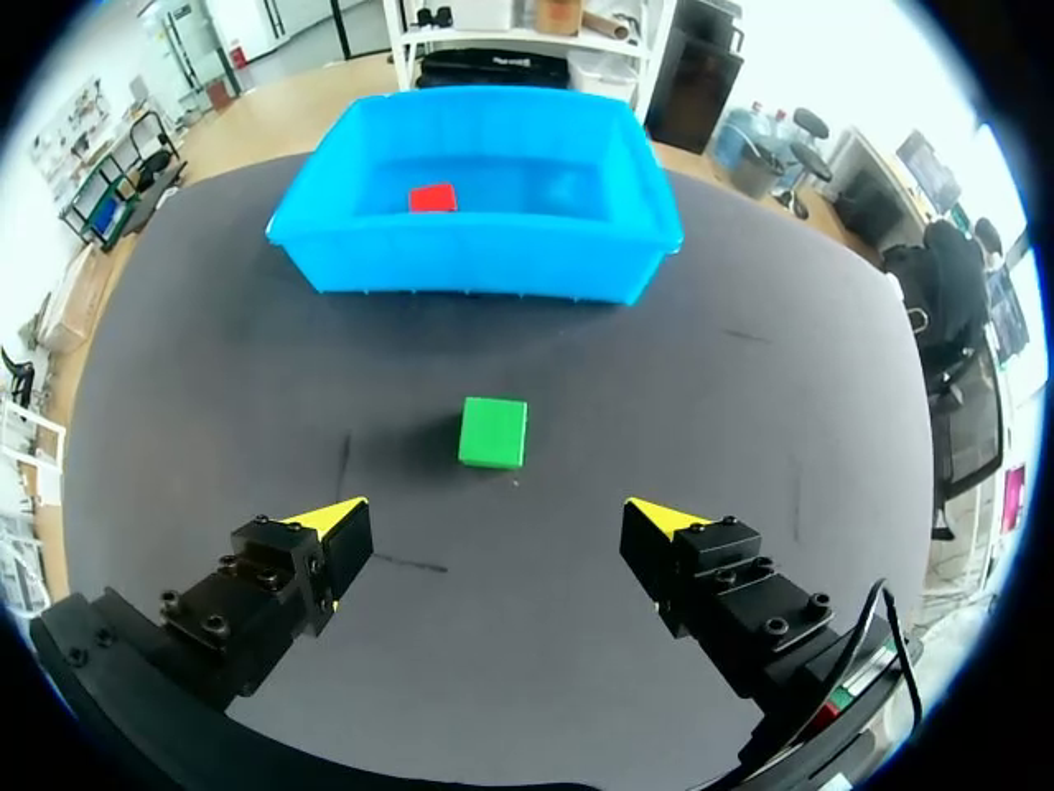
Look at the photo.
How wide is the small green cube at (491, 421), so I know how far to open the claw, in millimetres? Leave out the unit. 29
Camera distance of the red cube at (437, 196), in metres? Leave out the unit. 0.202
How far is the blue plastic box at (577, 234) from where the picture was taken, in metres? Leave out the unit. 0.151
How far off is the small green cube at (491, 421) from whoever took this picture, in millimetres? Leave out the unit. 162
